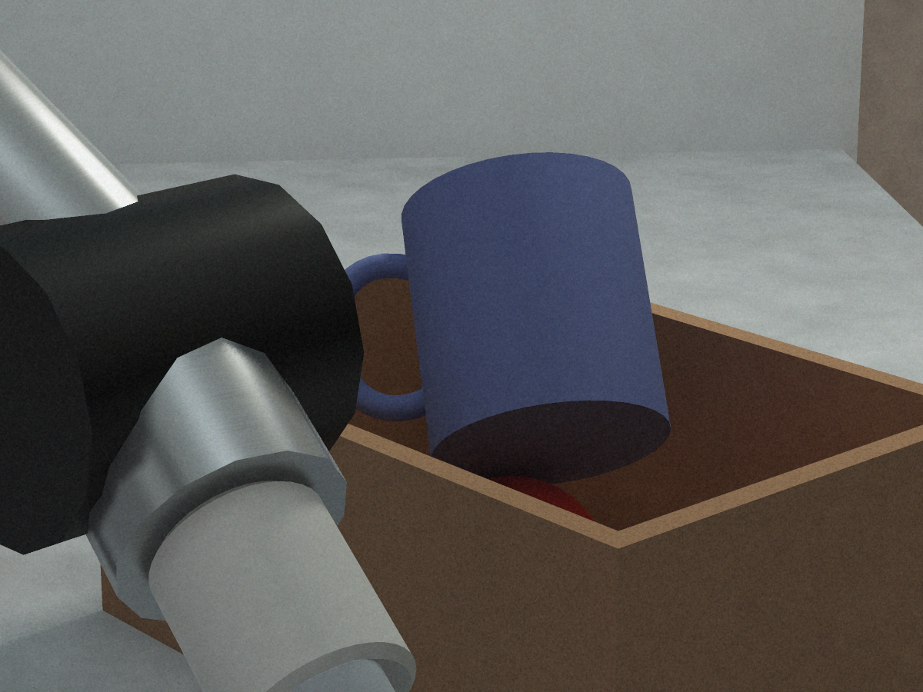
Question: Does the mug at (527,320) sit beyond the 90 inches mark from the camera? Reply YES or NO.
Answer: NO

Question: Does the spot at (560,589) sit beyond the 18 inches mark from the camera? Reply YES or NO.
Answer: YES

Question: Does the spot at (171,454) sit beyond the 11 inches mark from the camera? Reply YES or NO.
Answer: YES

